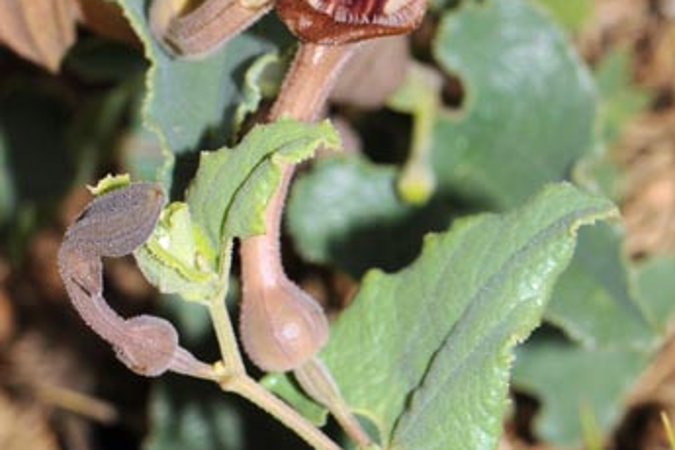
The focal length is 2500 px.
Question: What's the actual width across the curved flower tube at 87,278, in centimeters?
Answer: 0.7 cm.

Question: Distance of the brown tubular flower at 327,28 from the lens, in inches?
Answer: 7.4 in.

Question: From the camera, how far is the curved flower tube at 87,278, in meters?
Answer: 0.177 m.

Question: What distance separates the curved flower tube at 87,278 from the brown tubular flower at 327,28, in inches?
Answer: 1.1 in.

